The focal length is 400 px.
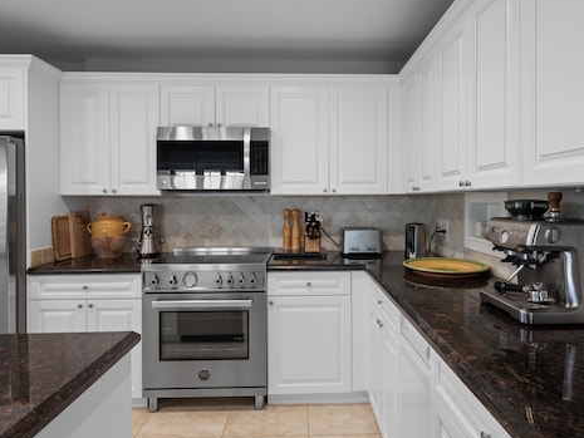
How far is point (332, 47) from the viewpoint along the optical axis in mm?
2887

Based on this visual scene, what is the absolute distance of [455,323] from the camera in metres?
1.31

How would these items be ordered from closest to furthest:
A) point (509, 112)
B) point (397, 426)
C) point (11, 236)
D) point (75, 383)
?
point (75, 383)
point (509, 112)
point (397, 426)
point (11, 236)

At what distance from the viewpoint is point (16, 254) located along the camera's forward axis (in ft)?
8.40

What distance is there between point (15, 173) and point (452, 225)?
2836 millimetres

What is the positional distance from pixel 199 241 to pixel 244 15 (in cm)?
169

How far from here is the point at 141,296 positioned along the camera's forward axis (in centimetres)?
260

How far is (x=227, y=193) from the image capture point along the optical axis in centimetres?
291

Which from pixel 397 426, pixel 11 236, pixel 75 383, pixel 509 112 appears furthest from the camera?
pixel 11 236

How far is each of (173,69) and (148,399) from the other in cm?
245

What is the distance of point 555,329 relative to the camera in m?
1.23

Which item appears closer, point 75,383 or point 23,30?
point 75,383

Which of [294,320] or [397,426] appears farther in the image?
[294,320]

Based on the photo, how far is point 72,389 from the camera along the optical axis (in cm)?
82

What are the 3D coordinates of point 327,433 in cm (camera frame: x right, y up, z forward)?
(21, -125, 232)

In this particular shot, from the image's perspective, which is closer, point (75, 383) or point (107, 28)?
point (75, 383)

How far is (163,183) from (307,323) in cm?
137

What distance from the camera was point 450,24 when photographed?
184 cm

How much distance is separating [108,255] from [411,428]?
7.85 feet

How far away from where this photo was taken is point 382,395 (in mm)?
2121

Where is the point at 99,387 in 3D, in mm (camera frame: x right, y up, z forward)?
(-464, -408, 999)

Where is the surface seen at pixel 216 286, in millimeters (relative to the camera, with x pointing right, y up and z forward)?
(-474, -430, 2557)

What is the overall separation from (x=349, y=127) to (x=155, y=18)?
146 centimetres
